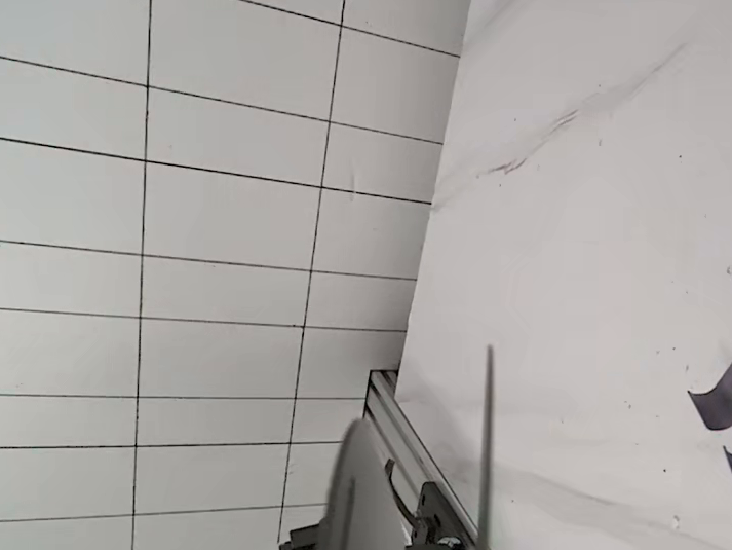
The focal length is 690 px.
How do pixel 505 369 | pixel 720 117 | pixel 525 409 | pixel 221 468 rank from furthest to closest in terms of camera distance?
pixel 221 468 → pixel 505 369 → pixel 525 409 → pixel 720 117

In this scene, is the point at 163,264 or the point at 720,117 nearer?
the point at 720,117

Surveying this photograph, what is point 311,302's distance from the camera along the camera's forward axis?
768 mm

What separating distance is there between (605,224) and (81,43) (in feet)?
1.543

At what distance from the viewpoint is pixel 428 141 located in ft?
2.487

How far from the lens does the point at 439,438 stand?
63.4 centimetres

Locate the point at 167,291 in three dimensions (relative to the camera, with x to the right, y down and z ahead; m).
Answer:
(-0.194, 0.021, 0.723)

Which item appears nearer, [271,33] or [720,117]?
[720,117]

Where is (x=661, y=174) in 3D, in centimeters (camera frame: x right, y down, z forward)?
(17.0, -5.2, 39.2)

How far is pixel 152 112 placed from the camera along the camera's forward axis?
682 millimetres

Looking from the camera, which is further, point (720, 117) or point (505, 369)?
point (505, 369)

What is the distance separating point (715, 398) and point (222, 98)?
20.73 inches

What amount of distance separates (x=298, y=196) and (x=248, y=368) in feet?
0.595

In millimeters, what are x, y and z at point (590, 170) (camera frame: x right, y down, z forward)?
(150, -62, 457)

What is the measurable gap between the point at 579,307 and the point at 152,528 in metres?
0.565

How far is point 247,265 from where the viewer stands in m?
0.740

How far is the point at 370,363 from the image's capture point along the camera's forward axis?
806 mm

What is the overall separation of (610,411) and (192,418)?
0.498m

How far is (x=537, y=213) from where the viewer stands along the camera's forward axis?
0.514 meters

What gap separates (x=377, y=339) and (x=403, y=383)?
0.085 metres

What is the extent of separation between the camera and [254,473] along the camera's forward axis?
801 millimetres

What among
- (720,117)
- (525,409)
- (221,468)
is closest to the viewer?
(720,117)

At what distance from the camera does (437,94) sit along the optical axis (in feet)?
2.454
